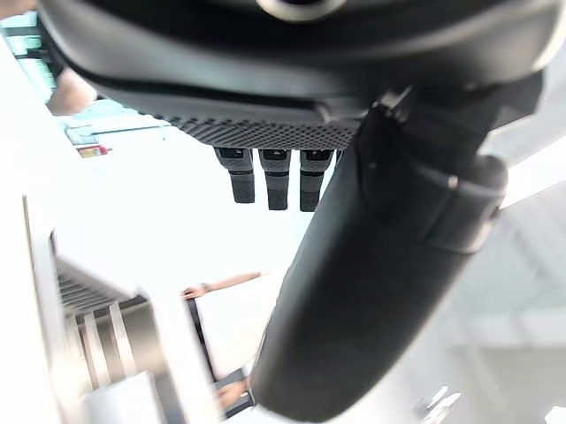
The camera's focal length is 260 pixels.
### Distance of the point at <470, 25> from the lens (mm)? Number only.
35

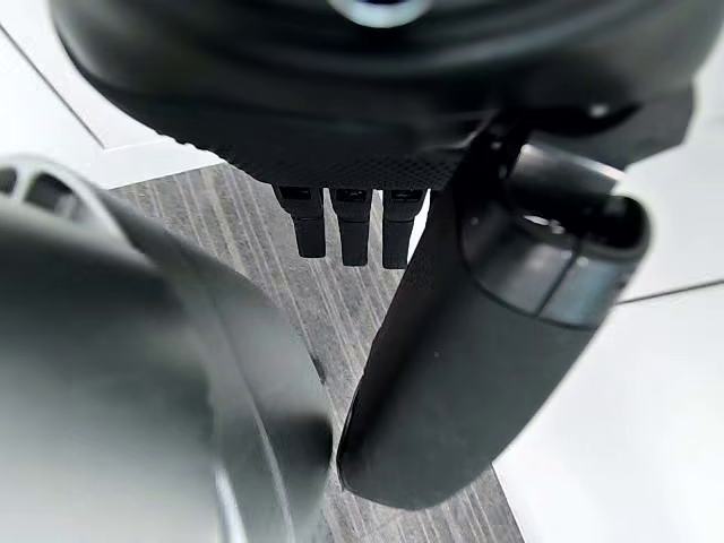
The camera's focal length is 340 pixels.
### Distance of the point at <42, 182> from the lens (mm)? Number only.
55

